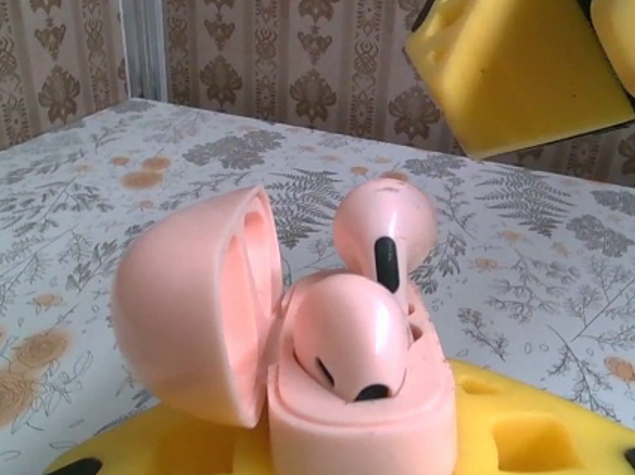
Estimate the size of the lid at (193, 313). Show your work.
True span: about 2.5 cm
Edges: (178, 408), (212, 198)
Span in pixels = sqrt((212 - 178)^2 + (408 - 198)^2) = 213 px
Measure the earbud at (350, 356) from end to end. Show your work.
True span: about 1.3 cm
Edges: (350, 274), (350, 401)
Span in pixels = 401 - 274 = 127 px
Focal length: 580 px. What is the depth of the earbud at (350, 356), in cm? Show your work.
Depth = focal length * true span / span in pixels = 580 * 1.3 / 127 = 5.9 cm
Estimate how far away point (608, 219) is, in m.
0.559
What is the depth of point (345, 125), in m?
0.787
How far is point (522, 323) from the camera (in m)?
0.406
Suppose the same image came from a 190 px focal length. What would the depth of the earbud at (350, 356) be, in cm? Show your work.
Depth = focal length * true span / span in pixels = 190 * 1.3 / 127 = 1.9 cm
